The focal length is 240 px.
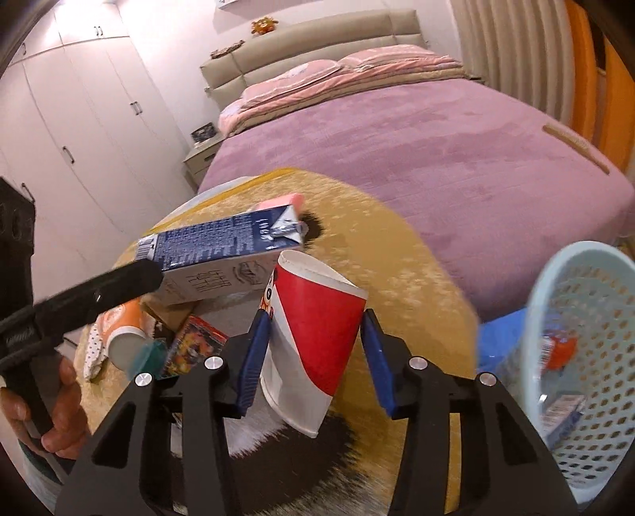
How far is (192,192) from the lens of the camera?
6.574 feet

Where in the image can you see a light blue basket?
[591,357]

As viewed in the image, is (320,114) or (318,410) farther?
(320,114)

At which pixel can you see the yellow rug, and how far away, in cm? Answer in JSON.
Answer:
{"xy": [397, 254], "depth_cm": 18.6}

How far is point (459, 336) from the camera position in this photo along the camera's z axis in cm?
13.5

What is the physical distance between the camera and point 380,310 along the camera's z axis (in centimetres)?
16.3

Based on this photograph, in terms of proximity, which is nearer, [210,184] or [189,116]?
[210,184]

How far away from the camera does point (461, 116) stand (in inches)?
28.17

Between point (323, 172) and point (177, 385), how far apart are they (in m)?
0.68

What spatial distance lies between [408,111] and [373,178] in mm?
541

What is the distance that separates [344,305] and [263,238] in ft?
0.27

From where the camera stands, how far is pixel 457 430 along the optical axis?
3.94 inches

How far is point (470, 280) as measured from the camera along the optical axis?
353 millimetres

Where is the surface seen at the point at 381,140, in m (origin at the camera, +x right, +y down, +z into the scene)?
(0.208, -0.386, 0.718)

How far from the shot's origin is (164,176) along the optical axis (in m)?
1.62

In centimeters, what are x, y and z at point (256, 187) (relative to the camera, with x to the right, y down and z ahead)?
(-8.3, -9.6, 31.8)

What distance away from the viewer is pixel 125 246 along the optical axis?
1117 millimetres

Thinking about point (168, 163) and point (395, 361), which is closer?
point (395, 361)

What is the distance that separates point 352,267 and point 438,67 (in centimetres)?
177.1
